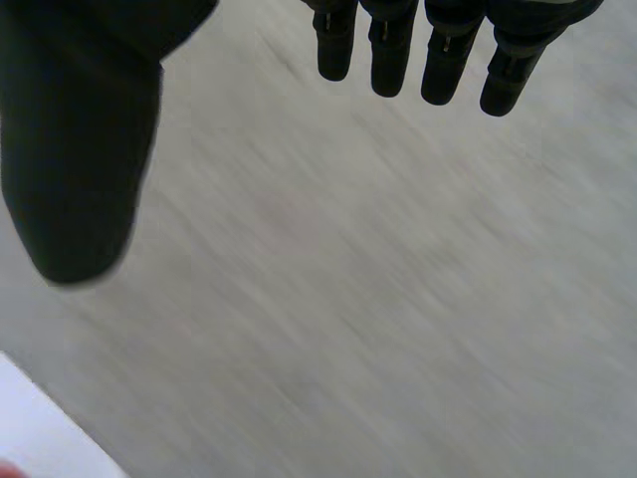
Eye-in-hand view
Question: Guess how far pixel column 553, row 429 is from the lens. Give it in inches. Use a full sentence.
Answer: Pixel column 553, row 429 has a depth from the camera of 26.5 in.

Question: In three-dimensional space, how far apart are pixel column 220, row 299 and pixel column 359, row 50? Give it in inches. Reply in plain English.
Answer: Straight-line distance, pixel column 220, row 299 to pixel column 359, row 50: 17.1 in.

Question: If you stretched a string from pixel column 116, row 443 straight to pixel column 553, row 429, how long would it be? Give it in inches. Use a full sentence.
Answer: The segment joining pixel column 116, row 443 and pixel column 553, row 429 has a length of 28.0 in.

Question: How far does pixel column 218, row 402 lie from the point of view of this shot? Give it in inches. Use a full sentence.
Answer: From the lens, pixel column 218, row 402 is about 23.0 in away.

Question: Depth to pixel column 480, row 431, please. Give it in inches. Tell me briefly.
Answer: The depth at pixel column 480, row 431 is 25.7 in.

Question: Please compute the straight-line distance between pixel column 218, row 402 and pixel column 323, row 439. Give it in inches. Use a full sentence.
Answer: The real-world distance between pixel column 218, row 402 and pixel column 323, row 439 is approximately 6.9 in.

Question: please estimate depth for pixel column 359, row 50
Give it in inches. Use a full sentence.
Answer: The distance from the camera to pixel column 359, row 50 is 23.7 in.

